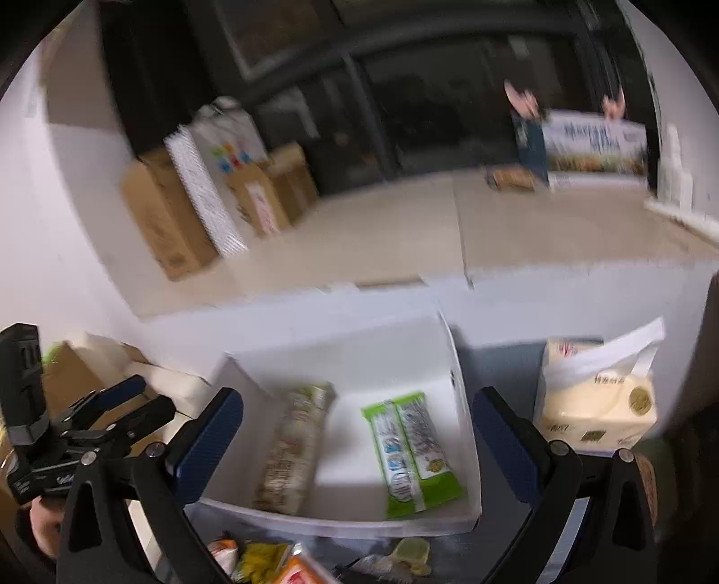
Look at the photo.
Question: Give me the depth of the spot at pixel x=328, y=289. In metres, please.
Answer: 0.377 metres

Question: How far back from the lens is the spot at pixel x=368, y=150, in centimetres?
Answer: 73.6 centimetres

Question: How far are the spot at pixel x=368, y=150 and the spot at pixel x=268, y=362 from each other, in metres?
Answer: 0.694 metres

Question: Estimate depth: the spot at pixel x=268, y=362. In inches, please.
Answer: 13.7 inches

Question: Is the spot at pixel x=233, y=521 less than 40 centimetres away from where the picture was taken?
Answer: yes

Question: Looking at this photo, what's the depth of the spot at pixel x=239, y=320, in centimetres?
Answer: 48.3 centimetres

